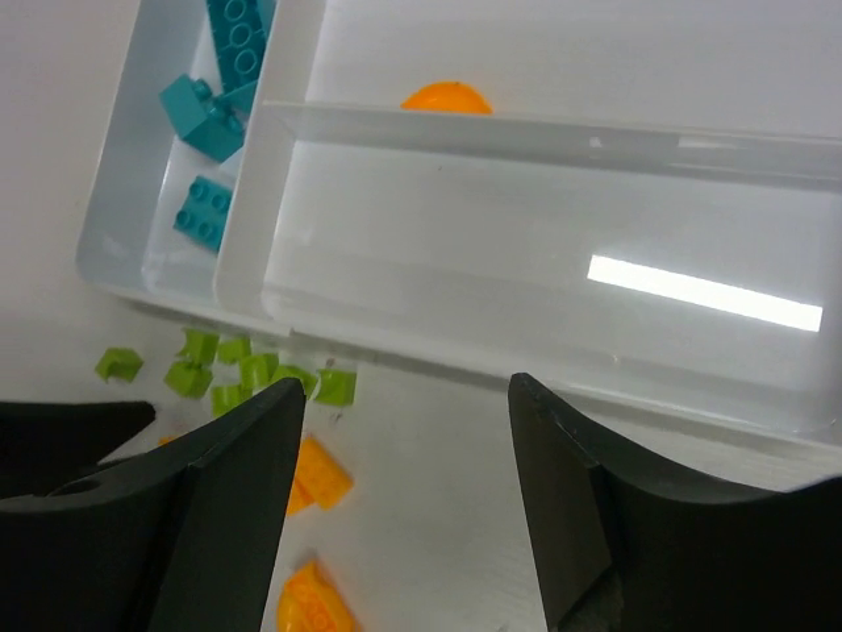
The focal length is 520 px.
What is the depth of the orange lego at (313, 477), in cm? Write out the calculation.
True span ≈ 2.0 cm
Edges: (302, 488), (333, 460)
Apparent span = √((333 - 302)² + (488 - 460)²) = 42 px
Depth = focal length × true span / apparent span = 520 × 2.0 / 42 = 24.8 cm
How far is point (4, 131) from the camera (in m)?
0.349
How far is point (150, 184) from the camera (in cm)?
29.3
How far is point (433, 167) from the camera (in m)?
0.249
